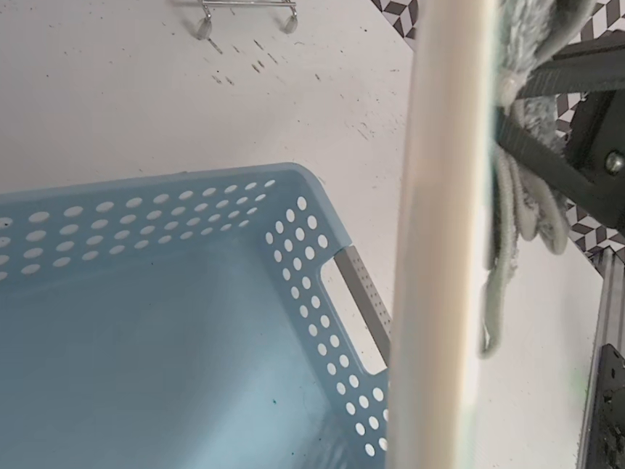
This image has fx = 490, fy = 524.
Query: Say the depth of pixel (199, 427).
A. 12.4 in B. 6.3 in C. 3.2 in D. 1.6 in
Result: A
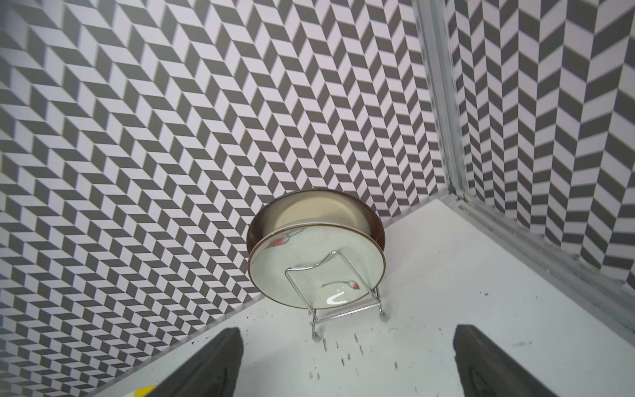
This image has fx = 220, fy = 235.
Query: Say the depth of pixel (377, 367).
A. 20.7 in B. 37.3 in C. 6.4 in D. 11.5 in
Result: D
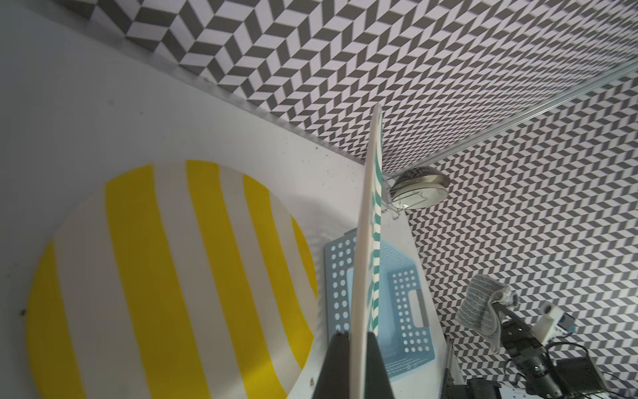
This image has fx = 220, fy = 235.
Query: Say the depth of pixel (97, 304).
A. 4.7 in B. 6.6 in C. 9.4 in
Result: B
